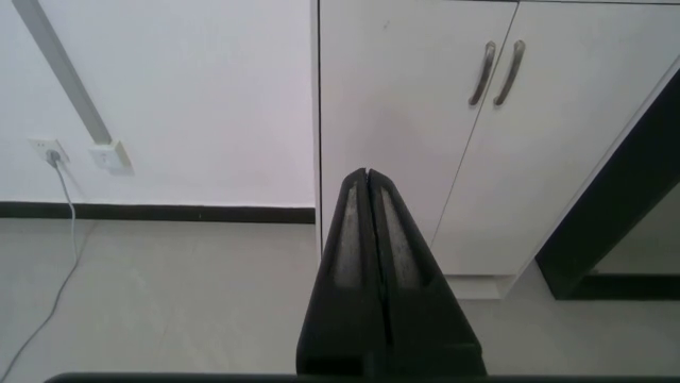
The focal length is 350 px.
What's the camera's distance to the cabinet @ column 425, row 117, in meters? Roughly 0.516m.
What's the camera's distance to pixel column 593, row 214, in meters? Roughly 0.798m.
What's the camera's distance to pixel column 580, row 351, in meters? Roughly 0.875m.
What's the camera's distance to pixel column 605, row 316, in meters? Roughly 0.935m.
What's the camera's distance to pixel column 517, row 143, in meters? Roughly 0.561m.
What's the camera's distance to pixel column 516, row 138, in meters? Roughly 0.553m.
